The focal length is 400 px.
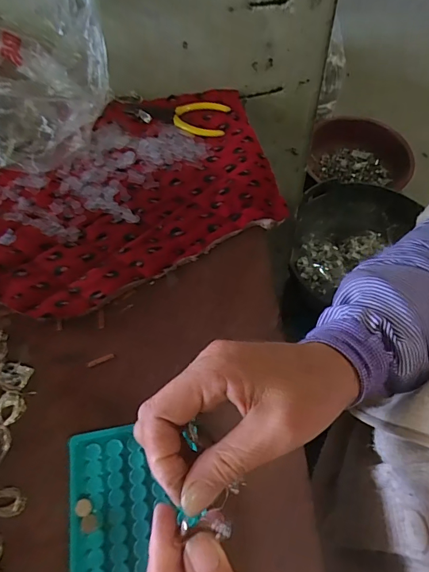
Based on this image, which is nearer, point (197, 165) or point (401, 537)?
point (401, 537)

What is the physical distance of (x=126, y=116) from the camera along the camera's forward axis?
19.39 inches

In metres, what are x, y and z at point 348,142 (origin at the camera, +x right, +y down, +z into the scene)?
(0.504, -0.536, 1.499)

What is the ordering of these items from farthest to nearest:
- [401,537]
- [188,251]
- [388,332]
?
1. [188,251]
2. [401,537]
3. [388,332]

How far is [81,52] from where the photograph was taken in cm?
41.9

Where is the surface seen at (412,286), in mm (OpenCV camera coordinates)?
(142, 1, 280)

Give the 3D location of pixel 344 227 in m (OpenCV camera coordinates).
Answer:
(0.398, -0.178, 1.212)

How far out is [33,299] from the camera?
0.37 m

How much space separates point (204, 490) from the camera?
0.20m

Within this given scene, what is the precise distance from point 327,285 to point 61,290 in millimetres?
848

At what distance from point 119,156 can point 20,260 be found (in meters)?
0.16

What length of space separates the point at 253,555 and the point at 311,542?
0.136 ft

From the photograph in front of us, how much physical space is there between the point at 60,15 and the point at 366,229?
1008 millimetres

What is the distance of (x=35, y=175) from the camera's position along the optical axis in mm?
450

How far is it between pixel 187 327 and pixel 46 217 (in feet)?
0.63

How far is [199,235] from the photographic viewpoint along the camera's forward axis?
398mm

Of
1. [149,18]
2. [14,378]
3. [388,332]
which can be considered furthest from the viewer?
[149,18]

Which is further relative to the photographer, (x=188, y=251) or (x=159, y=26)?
(x=159, y=26)

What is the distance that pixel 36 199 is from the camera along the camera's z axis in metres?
0.43

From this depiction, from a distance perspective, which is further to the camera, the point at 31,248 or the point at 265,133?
the point at 265,133

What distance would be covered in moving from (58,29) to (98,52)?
4.9 cm

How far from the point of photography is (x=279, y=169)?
0.63m

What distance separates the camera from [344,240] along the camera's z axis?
3.929ft
